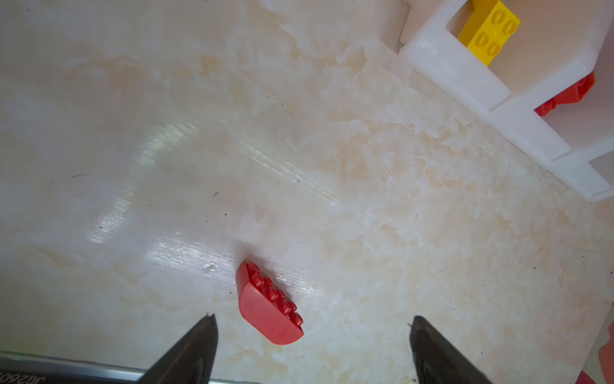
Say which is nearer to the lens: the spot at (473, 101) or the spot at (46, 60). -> The spot at (46, 60).
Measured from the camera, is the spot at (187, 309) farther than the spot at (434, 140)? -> No.
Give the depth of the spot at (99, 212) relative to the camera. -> 151 mm.
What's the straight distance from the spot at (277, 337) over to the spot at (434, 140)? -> 221 mm.
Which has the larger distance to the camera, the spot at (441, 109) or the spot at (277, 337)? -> The spot at (441, 109).
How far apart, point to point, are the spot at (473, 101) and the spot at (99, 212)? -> 291 mm.
